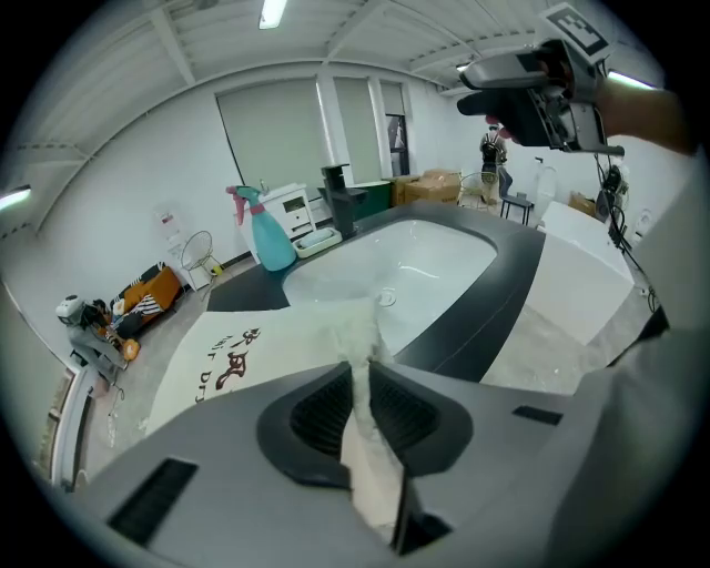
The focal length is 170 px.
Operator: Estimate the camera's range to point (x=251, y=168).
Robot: 1923 mm
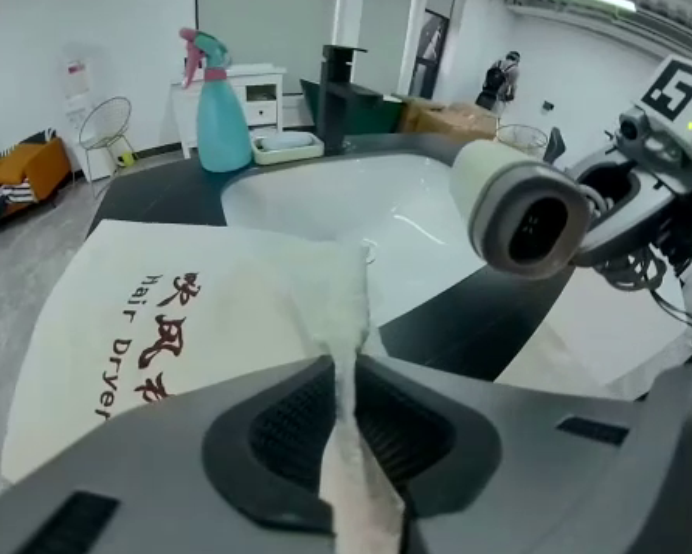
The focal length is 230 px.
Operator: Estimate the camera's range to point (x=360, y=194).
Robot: 342 mm
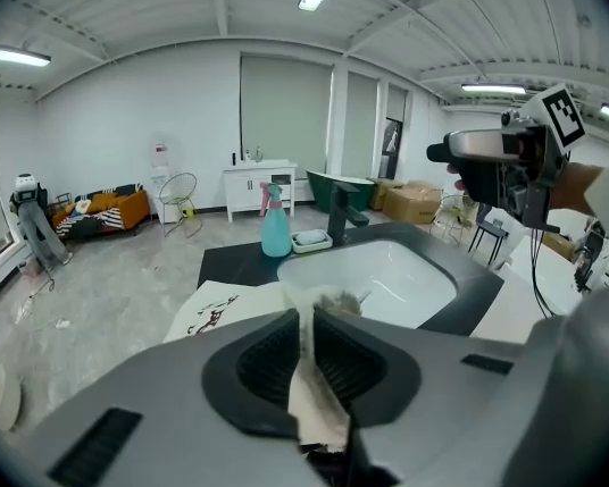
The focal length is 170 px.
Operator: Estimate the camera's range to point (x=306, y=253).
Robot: 477 mm
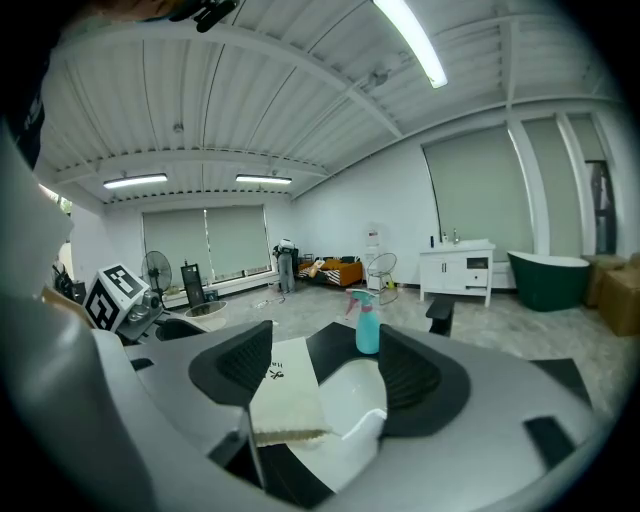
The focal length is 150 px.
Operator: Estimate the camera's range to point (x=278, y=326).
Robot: 1999 mm
